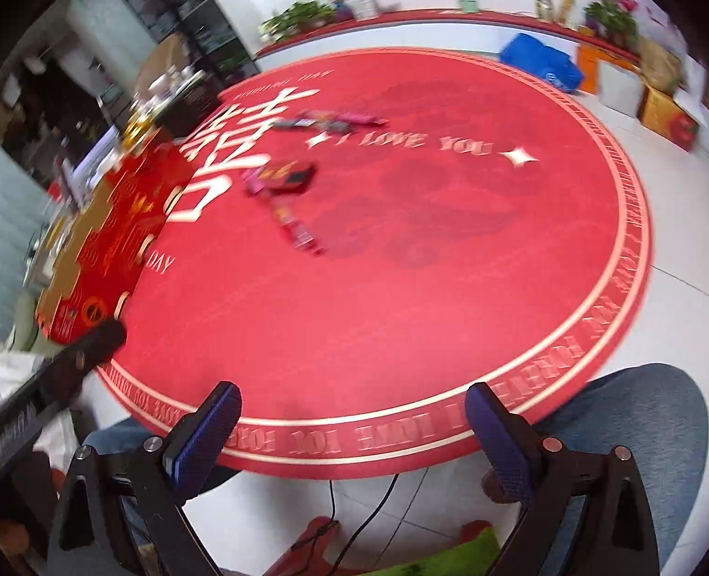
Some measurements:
3D distance between the surface at column 301, row 88 and the surface at column 148, row 288: 371 mm.
the surface at column 304, row 228 distance from viewpoint: 211 mm.
the surface at column 447, row 394/the surface at column 231, row 159 closer to camera: The surface at column 447, row 394.
the surface at column 301, row 88 distance to camera: 371 mm.
nearest pick (the surface at column 343, row 441, the surface at column 148, row 288): The surface at column 343, row 441.
